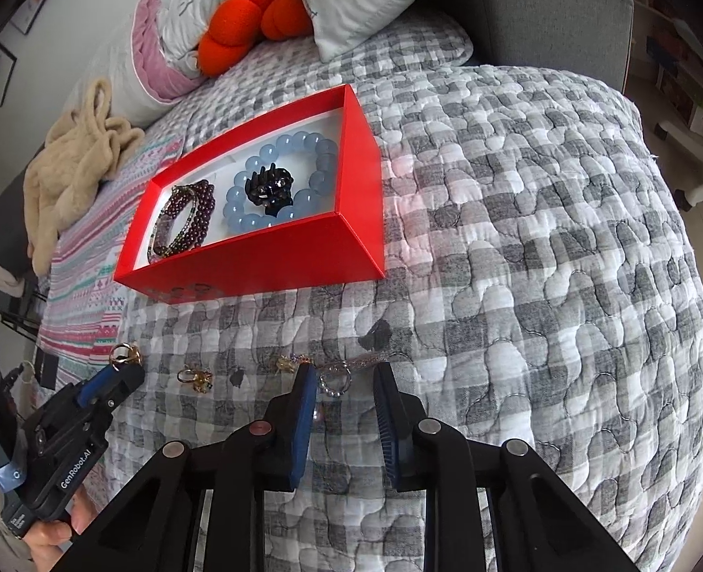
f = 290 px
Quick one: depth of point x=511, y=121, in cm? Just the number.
15.5
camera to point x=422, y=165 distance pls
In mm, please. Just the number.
165
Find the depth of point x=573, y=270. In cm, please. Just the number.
11.2
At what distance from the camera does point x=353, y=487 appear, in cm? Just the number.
10.9
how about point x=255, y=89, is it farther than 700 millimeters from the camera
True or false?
false
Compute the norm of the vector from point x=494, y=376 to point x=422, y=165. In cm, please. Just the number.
12.6
